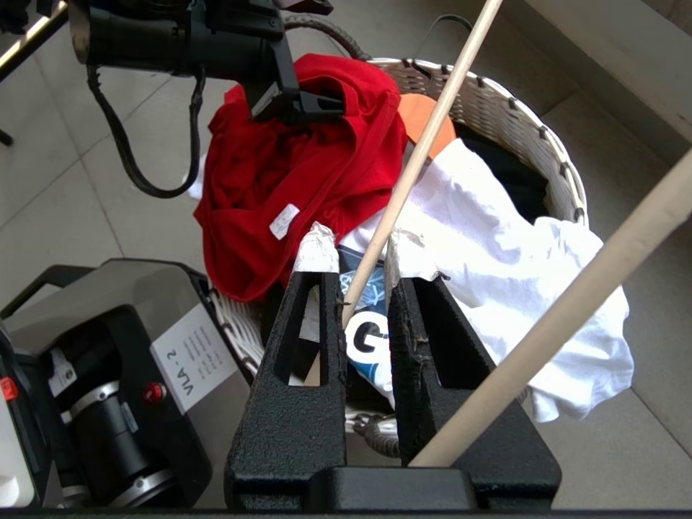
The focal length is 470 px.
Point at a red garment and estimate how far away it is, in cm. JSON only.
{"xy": [321, 166], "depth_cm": 39.1}
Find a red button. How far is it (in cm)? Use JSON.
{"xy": [7, 384], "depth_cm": 45.4}
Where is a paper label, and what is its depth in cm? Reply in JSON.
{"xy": [190, 352], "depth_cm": 57.4}
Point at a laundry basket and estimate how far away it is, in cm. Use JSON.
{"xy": [488, 109], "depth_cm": 43.8}
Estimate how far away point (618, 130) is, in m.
0.676
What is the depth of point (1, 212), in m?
1.153
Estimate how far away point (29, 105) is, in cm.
120.2
